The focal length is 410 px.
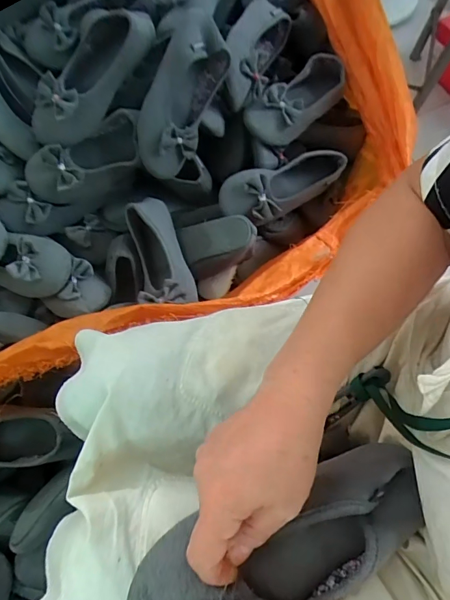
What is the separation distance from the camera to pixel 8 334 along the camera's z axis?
68.0cm

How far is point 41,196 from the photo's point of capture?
27.35 inches

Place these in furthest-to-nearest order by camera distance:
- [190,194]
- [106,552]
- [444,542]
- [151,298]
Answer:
[190,194], [151,298], [106,552], [444,542]

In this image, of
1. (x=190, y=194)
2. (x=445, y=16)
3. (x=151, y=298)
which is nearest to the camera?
(x=151, y=298)

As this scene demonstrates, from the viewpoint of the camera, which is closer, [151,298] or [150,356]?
[150,356]

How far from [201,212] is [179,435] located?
1.636ft

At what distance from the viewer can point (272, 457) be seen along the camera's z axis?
241mm

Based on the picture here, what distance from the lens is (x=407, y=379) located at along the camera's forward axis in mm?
355

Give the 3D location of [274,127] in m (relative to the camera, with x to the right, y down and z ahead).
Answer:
(0.087, -0.308, 0.745)

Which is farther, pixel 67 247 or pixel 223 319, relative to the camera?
pixel 67 247

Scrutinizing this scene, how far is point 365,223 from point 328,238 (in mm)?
343

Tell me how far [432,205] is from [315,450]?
0.192 metres

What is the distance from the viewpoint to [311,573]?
289 mm

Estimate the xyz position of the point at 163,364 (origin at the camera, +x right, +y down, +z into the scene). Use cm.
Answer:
(-5.5, 5.8, 35.9)

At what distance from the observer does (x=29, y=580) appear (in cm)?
53.8

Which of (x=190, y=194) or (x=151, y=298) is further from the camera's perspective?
(x=190, y=194)

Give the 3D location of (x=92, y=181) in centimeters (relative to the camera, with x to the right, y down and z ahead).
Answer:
(-23.8, -21.1, 72.8)

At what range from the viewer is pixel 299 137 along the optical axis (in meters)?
0.808

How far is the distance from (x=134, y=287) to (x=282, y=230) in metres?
0.295

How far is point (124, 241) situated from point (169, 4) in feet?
1.647

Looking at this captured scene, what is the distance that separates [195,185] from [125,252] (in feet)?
0.616

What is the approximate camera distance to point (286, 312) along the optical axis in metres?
0.412

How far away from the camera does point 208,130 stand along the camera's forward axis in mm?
748
